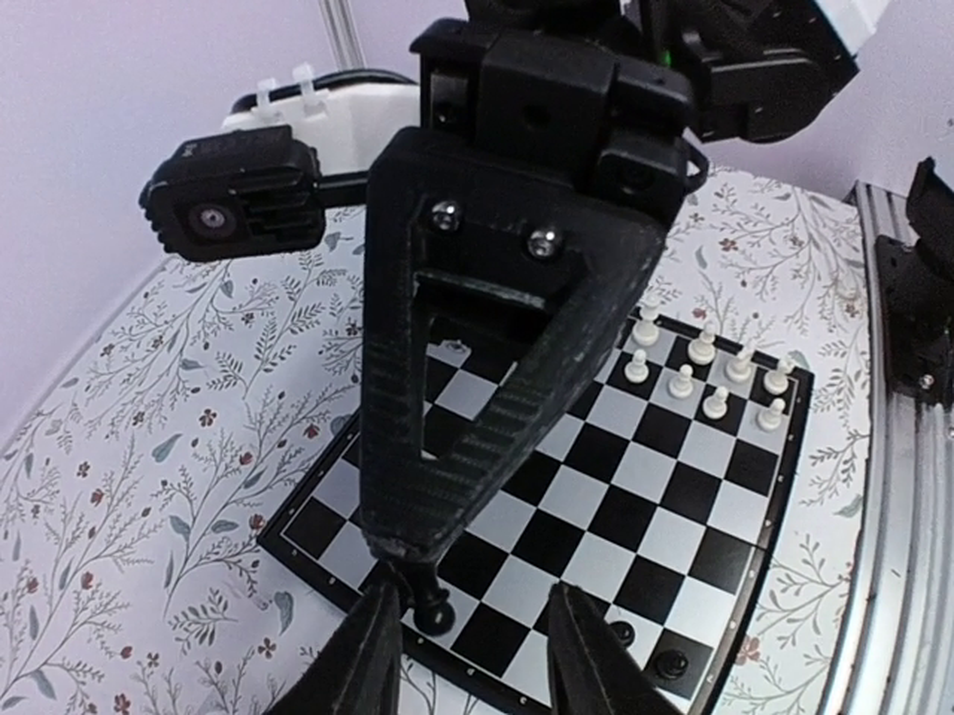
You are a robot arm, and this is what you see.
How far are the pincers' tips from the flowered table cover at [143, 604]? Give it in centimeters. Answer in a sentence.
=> The distance separating the flowered table cover from the fingertips is 32.1 centimetres.
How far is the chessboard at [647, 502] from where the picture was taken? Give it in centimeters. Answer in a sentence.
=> From the lens, the chessboard is about 27.3 centimetres away.
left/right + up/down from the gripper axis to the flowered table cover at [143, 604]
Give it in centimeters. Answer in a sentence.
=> To line the gripper up with the flowered table cover at [143, 604] in its own frame, it should move 23.2 centimetres left and 19.3 centimetres down.
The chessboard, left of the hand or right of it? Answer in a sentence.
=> With the gripper as reference, the chessboard sits to the right.
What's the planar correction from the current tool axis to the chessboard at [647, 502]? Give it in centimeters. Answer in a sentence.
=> Aligning the claw with the chessboard at [647, 502] in gripper coordinates takes 10.0 centimetres right and 11.0 centimetres down.
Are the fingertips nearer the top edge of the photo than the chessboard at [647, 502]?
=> No.
